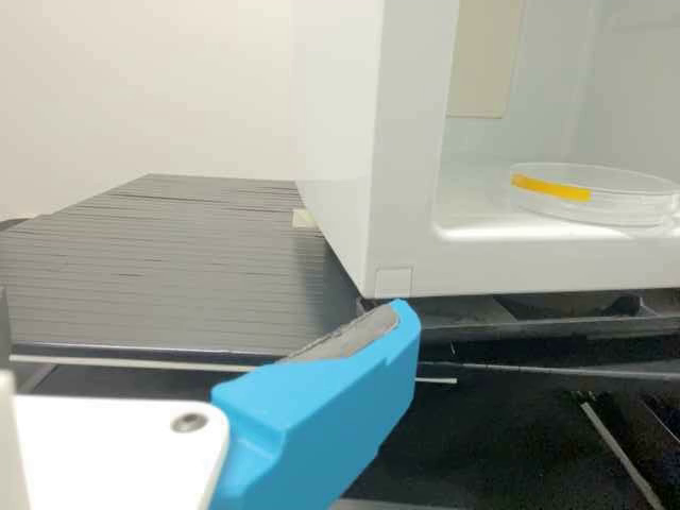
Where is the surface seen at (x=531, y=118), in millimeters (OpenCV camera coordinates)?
(192, -136, 482)

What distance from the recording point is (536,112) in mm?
480

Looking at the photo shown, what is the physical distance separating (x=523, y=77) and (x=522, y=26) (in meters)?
0.045

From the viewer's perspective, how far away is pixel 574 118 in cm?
48.3

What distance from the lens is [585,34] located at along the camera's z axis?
45.8 centimetres

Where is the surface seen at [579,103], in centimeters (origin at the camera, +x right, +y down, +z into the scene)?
(23.8, -15.0, 47.8)

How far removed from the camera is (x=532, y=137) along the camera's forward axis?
487 millimetres

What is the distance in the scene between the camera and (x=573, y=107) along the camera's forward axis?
1.573 feet

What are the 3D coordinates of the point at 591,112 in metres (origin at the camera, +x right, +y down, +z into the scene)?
(0.243, -0.138, 0.466)

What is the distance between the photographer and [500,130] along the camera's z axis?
483 mm

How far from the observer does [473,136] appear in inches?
19.11

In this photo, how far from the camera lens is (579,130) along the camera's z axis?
0.480m

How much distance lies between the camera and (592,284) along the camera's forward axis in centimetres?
24.3
